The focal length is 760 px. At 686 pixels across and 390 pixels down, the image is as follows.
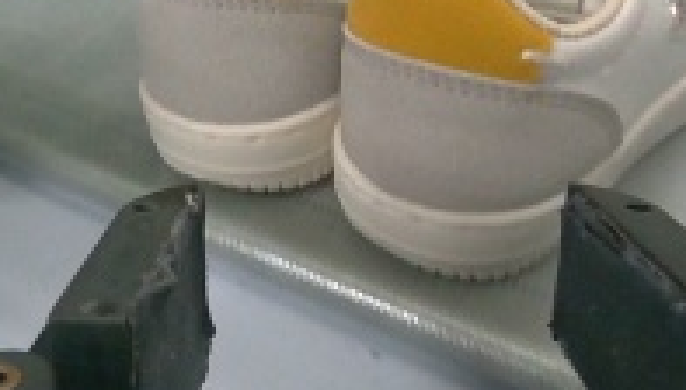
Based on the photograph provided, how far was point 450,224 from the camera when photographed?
0.160m

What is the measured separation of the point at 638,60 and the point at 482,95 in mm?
38

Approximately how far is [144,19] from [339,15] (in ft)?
0.159

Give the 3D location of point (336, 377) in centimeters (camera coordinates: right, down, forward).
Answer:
(-0.2, 4.0, 16.3)

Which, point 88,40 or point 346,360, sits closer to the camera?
point 346,360

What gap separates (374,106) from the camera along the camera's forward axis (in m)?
0.157

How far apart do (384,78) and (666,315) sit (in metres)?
0.087

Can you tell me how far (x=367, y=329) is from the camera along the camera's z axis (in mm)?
171

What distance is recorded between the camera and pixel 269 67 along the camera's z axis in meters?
0.174

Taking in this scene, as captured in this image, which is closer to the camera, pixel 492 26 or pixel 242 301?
pixel 492 26

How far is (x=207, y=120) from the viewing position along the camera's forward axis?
0.183 metres

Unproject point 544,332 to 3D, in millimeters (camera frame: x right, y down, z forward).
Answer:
(43, 30, 164)

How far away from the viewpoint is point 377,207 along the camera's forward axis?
16.7 centimetres

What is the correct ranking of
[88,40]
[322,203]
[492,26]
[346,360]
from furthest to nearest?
[88,40], [322,203], [346,360], [492,26]

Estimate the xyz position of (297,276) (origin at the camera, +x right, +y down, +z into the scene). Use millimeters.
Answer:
(-11, 19, 179)

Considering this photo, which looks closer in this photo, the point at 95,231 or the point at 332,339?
the point at 332,339

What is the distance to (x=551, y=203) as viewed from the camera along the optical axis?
0.161 metres

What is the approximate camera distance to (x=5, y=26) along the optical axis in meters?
0.270

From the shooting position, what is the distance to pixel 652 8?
0.508ft

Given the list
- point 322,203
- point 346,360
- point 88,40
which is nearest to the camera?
point 346,360

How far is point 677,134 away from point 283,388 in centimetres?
12.6

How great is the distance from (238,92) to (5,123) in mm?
96

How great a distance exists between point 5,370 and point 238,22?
0.118m
